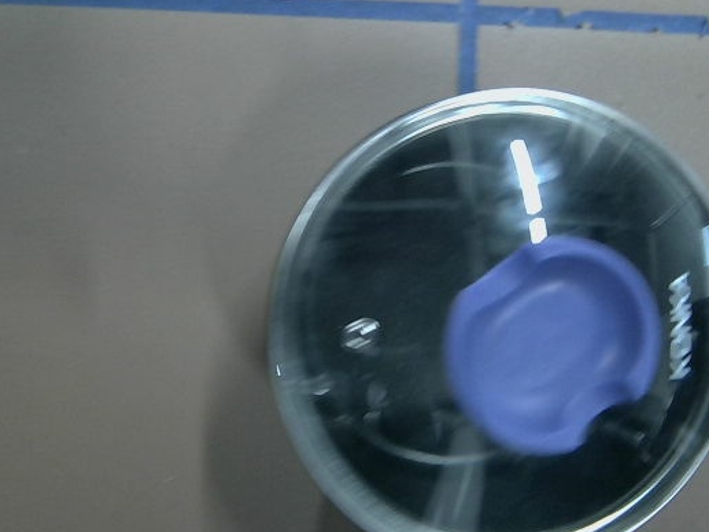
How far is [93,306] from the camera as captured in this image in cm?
31.6

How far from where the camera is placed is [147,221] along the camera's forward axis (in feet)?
1.044

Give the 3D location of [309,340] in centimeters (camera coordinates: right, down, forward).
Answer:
(-1.7, 2.9, 24.3)

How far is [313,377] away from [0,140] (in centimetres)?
20.3

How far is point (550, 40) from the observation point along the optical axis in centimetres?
33.1

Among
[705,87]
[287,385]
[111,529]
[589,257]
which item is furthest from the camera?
[705,87]

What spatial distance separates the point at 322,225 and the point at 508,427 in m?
0.099

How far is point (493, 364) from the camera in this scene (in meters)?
0.195

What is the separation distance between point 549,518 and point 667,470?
0.161 feet

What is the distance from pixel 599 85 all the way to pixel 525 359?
19.7 cm

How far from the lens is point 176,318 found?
12.52 inches

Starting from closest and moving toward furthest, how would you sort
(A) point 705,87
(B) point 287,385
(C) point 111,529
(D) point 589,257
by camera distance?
(D) point 589,257 < (B) point 287,385 < (C) point 111,529 < (A) point 705,87

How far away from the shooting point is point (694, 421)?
24.7 centimetres

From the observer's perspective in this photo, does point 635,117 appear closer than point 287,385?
No

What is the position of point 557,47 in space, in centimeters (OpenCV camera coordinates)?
(10.5, -11.3, 33.2)

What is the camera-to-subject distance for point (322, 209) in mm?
239

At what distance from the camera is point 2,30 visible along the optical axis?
315 mm

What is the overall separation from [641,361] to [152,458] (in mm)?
234

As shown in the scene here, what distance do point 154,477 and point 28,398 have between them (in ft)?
0.240

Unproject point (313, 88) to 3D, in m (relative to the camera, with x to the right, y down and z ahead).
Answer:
(-0.021, -0.090, 0.324)

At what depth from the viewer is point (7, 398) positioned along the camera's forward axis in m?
0.312

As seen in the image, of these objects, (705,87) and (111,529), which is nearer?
(111,529)
